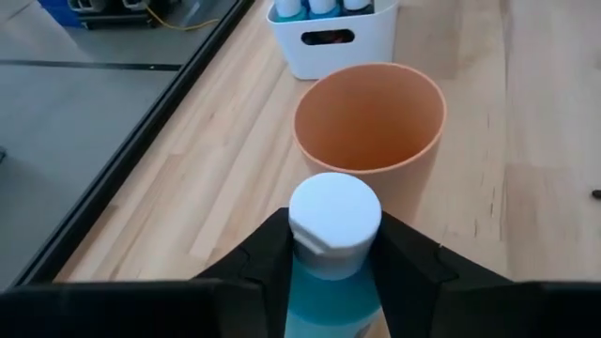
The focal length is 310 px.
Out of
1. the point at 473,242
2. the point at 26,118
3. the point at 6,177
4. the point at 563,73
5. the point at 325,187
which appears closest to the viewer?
the point at 325,187

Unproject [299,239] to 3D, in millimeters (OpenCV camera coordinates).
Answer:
(-1, 20, 88)

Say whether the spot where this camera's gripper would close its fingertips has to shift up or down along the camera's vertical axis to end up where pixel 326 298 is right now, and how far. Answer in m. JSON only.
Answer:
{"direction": "down", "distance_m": 0.021}

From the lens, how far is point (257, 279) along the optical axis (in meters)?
0.061

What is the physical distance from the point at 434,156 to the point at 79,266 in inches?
13.43

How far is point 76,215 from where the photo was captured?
32.0cm

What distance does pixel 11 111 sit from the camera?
2.270 metres

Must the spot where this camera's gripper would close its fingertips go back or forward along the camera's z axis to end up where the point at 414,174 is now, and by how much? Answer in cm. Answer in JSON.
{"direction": "forward", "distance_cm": 3.8}

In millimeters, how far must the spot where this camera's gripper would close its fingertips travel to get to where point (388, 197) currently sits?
60

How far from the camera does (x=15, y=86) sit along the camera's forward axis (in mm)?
2495

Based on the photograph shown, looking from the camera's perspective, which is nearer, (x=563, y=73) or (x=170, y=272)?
(x=170, y=272)

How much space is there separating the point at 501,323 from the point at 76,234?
383 mm

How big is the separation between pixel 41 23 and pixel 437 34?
14.151ft

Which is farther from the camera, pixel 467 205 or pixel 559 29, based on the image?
pixel 559 29

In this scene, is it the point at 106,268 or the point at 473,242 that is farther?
the point at 106,268

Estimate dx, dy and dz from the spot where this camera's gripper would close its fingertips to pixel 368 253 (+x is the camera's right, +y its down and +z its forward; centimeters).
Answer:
(1.1, 0.7, -1.4)

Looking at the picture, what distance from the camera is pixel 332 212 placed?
0.292ft

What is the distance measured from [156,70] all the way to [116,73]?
0.363 meters

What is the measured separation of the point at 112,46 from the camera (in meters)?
2.531

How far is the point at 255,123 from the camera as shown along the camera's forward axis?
0.360 m

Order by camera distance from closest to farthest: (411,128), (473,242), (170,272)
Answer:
(411,128), (473,242), (170,272)

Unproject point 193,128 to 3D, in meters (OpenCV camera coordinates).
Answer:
(-0.137, -0.055, 0.382)

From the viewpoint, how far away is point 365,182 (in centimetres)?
14.4

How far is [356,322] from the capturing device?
97 millimetres

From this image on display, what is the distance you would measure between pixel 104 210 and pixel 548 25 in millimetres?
539

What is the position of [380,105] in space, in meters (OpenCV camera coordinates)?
(0.049, -0.042, 0.192)

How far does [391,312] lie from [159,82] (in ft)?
7.536
